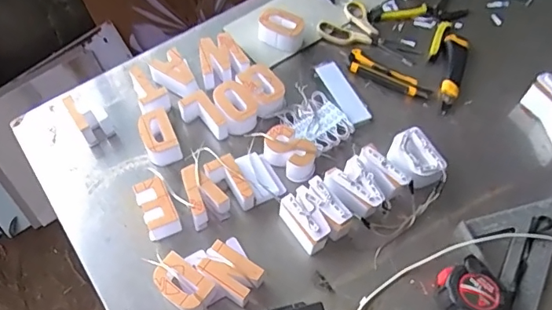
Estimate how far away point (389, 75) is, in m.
0.827
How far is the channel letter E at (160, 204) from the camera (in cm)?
73.6
